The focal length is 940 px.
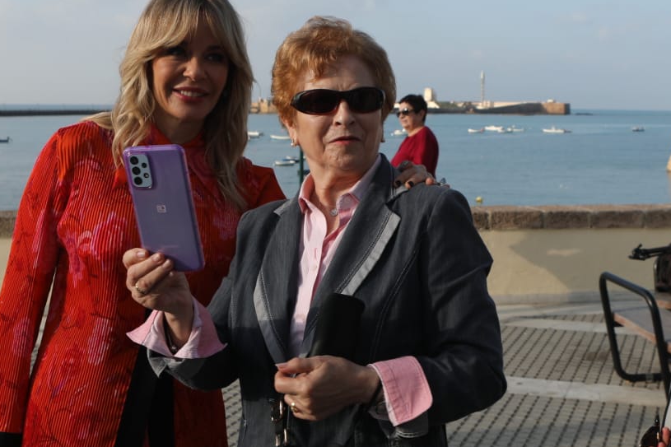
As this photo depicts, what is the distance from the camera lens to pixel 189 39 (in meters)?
2.90

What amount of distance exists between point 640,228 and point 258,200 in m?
7.34

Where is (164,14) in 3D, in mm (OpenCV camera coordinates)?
(-513, -634, 2932)

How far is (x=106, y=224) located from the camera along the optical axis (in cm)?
278

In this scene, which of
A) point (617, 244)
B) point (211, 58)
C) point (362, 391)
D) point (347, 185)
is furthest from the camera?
point (617, 244)

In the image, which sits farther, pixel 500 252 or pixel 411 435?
pixel 500 252

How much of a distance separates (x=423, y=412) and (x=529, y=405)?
4.47 metres

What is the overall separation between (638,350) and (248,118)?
5.57m

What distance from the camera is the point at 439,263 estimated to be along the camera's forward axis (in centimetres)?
222

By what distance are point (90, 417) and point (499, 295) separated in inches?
293

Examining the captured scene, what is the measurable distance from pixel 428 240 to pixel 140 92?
113 cm

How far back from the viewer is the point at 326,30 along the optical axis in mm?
2453

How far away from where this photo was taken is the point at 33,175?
2869 millimetres

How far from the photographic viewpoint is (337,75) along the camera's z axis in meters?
2.39

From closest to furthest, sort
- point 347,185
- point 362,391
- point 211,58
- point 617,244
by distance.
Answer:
point 362,391 < point 347,185 < point 211,58 < point 617,244

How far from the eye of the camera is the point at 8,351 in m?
2.83

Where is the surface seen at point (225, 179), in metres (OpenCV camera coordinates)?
(-0.34, -0.14, 2.99)

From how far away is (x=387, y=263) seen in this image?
223 centimetres

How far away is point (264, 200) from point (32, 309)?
2.47ft

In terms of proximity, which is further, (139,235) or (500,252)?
(500,252)

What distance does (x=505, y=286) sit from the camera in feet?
32.0

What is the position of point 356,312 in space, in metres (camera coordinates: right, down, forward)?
(0.05, 0.19, 2.08)
